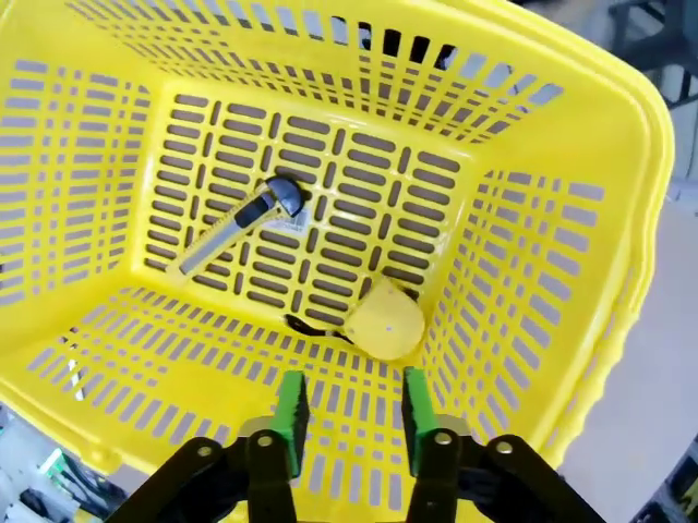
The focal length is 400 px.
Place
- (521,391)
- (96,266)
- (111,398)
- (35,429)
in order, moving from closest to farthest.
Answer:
(521,391) < (111,398) < (96,266) < (35,429)

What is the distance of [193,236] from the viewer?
330 millimetres

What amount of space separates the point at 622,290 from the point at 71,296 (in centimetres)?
35.6

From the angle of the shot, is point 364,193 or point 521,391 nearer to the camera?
point 521,391

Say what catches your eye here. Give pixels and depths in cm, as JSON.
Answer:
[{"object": "utility knife", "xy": [245, 224], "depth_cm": 31.1}, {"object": "yellow tape measure", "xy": [385, 318], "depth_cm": 31.4}]

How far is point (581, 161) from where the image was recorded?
0.165 metres

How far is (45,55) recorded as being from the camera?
0.164 m

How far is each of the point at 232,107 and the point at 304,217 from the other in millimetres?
112

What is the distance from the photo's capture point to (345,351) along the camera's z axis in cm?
32.9

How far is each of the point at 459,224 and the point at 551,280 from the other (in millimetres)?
137

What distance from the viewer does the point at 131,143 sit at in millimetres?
285

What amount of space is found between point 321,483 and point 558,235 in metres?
0.183

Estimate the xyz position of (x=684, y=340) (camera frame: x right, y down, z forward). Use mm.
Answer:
(378, 80, 325)

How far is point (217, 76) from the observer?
270mm

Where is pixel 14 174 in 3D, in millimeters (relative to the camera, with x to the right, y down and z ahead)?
(-212, -60, 180)

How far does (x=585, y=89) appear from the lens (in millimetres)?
127

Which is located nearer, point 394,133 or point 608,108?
point 608,108

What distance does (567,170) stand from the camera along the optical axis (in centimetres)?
17.7
